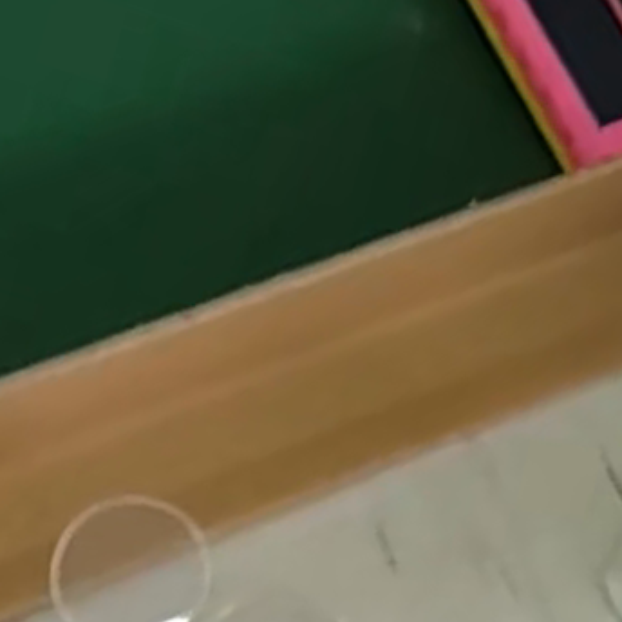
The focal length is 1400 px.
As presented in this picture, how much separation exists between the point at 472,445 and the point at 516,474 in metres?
0.017

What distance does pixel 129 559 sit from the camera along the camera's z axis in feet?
1.333

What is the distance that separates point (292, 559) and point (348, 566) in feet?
0.055

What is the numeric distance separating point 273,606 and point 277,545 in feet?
0.068

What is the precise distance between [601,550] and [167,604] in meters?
0.128

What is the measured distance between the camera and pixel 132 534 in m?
0.409

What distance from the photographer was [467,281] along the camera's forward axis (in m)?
0.428

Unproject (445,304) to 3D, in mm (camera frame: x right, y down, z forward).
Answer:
(41, -2, 430)

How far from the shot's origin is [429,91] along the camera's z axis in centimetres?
56.6

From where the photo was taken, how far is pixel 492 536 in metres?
0.411

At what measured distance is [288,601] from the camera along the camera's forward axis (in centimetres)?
40.0

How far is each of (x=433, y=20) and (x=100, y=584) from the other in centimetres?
28.0

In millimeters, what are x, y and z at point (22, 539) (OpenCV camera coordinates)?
(-85, 67, 413)

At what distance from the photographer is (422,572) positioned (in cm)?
40.9

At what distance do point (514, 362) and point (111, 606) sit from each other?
14.9 centimetres

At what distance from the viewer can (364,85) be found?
573mm

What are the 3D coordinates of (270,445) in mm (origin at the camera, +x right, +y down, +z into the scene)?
(-13, 42, 432)

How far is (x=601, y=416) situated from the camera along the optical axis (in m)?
0.435
